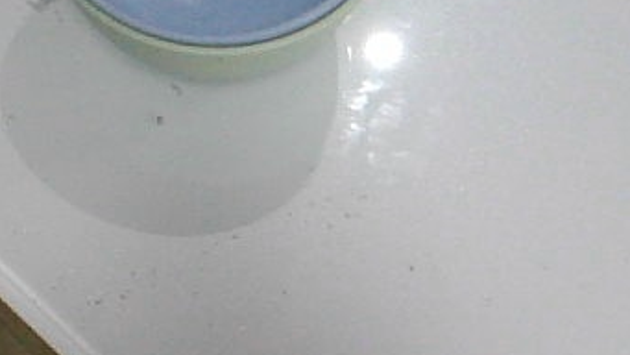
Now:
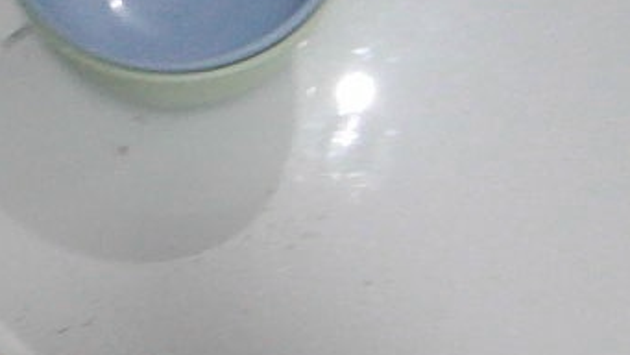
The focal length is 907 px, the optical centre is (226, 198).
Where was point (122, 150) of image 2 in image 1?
[158, 121]
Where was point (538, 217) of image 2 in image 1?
[578, 202]
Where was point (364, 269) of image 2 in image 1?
[399, 250]
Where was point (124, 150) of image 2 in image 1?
[160, 122]
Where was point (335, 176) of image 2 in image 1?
[378, 155]
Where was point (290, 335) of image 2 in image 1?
[323, 315]
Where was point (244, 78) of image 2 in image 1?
[286, 56]
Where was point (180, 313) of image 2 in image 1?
[212, 289]
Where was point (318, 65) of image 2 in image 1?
[359, 38]
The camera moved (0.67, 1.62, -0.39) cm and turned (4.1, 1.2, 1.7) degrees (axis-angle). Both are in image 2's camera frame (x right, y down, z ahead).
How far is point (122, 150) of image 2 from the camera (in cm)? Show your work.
Same point in image 1: (158, 121)
Lens distortion: small
With the camera's turn undone = (158, 121) rotated by (-4.1, -1.2, -1.7) degrees = (138, 188)
Shift in y = 188 - 150 = 38 px
Pixels from centre = 188 - 198 = -10 px
Depth = (focal length * move down - pixels from centre * move ahead) / shift = (907 * 1.62 - (-10) * (-0.39)) / 38 = (1469.34 - 3.9) / 38 = 1465.44 / 38 = 38.6 cm
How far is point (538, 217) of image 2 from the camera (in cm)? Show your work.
Same point in image 1: (578, 202)
Lens distortion: small
With the camera's turn undone = (578, 202) rotated by (-4.1, -1.2, -1.7) degrees = (558, 257)
Shift in y = 257 - 217 = 40 px
Pixels from centre = 257 - 198 = 59 px
Depth = (focal length * move down - pixels from centre * move ahead) / shift = (907 * 1.62 - 59 * (-0.39)) / 40 = (1469.34 - (-23.01)) / 40 = 1492.35 / 40 = 37.3 cm
